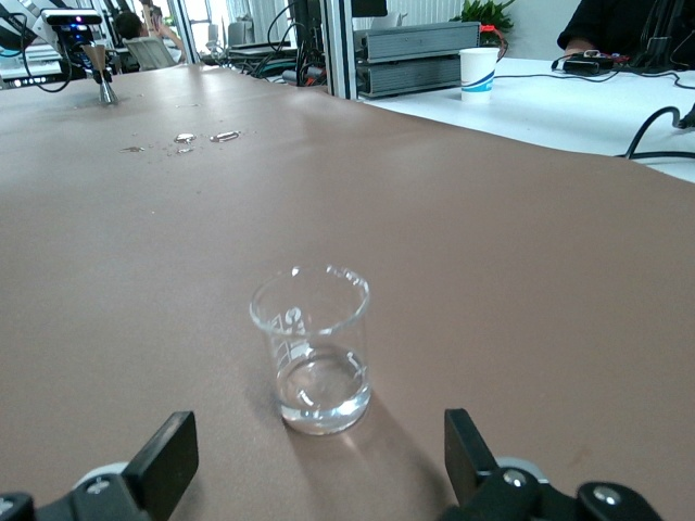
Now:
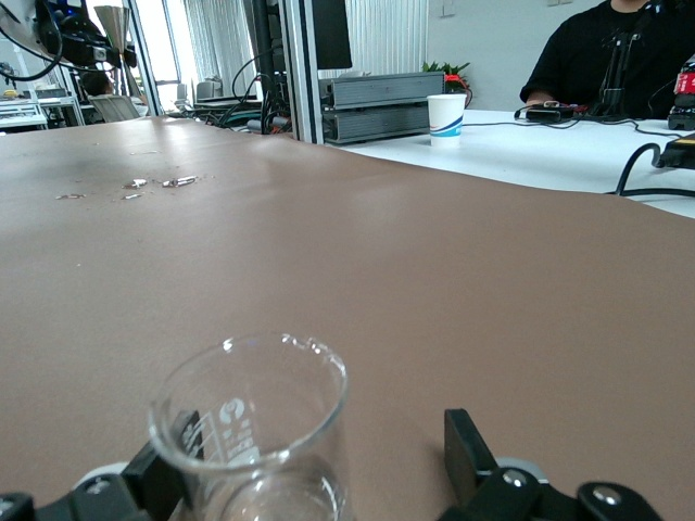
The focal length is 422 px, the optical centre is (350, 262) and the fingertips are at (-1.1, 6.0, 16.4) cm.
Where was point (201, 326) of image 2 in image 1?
[254, 266]
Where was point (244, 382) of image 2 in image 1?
[301, 297]
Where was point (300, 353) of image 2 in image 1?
[338, 279]
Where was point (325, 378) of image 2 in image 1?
[355, 296]
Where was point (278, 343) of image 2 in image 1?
[324, 272]
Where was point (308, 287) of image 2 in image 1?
[343, 234]
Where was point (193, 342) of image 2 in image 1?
[251, 277]
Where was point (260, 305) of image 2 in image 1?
[303, 248]
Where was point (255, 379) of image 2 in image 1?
[308, 295]
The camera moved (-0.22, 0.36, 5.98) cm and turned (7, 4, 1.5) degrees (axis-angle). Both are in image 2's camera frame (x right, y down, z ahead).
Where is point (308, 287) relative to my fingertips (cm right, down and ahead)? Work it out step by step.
In image 1: (343, 234)
Lens distortion: small
Corrected for the turn = (343, 234) rotated by (-7, -4, -1.5) degrees = (313, 286)
Parallax in x = 313 - 308 = 5 px, too small to triangulate
Depth: about 27.6 cm
Right of the camera = (x - centre x) * depth / focal length = (308 - 350) * 27.6 / 422 = -2.7 cm
Down from the camera = (y - centre y) * depth / focal length = (287 - 262) * 27.6 / 422 = 1.6 cm
Offset = (right, down, depth) - fingertips = (-2.7, 1.6, 27.6) - (-1.1, 6.0, 16.4) = (-1.6, -4.4, 11.2) cm
Between the fingers? no
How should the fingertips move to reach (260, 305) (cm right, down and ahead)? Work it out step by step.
In image 1: (303, 248)
Lens distortion: small, but there's too little parallax to triangulate reliably
Depth: about 25.8 cm
Right of the camera = (x - centre x) * depth / focal length = (260 - 350) * 25.8 / 422 = -5.5 cm
Down from the camera = (y - centre y) * depth / focal length = (305 - 262) * 25.8 / 422 = 2.6 cm
Offset = (right, down, depth) - fingertips = (-5.5, 2.6, 25.8) - (-1.1, 6.0, 16.4) = (-4.4, -3.4, 9.4) cm
Between the fingers? no
